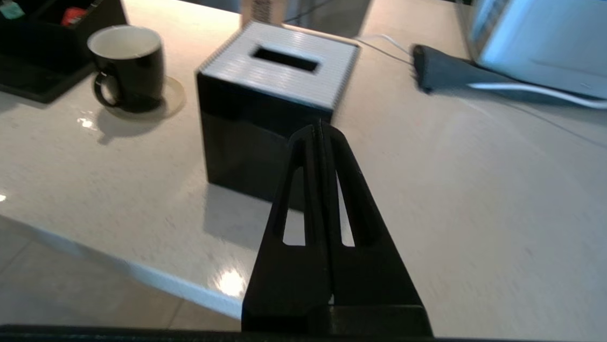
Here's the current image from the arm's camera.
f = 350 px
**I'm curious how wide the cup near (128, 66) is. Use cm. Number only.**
8.1

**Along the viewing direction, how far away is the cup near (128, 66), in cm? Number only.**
43.3

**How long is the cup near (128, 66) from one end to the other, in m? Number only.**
0.117

